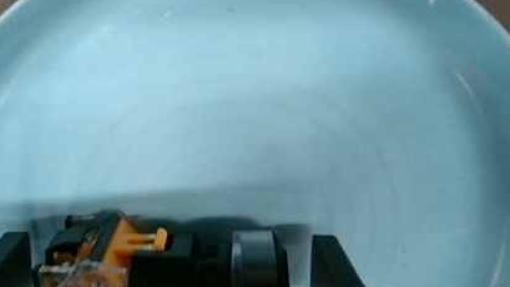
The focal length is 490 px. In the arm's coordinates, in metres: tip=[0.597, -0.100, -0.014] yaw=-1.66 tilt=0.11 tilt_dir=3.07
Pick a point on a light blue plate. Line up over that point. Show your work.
Light blue plate: at (287, 76)
Spot straight below the gripper: (170, 261)
Error right in the image ≈ 0.036 m
Error up in the image ≈ 0.066 m
Image right, in the arm's axes = (cos(yaw), sin(yaw)) = (cos(-1.66), sin(-1.66)) = (-0.089, -0.996)
Image up, in the arm's axes = (-sin(yaw), cos(yaw)) = (0.996, -0.089)
Move = error right × image right + error up × image up = 0.036 × (-0.089, -0.996) + 0.066 × (0.996, -0.089) = (0.063, -0.042) m
New position = tip + move = (0.597, -0.100) + (0.063, -0.042) = (0.660, -0.142) m
Distance to move = √(0.063² + (-0.042)²) = 0.076 m
Lined up already (within 0.02 m)? 0.076 ≥ 0.02, so no
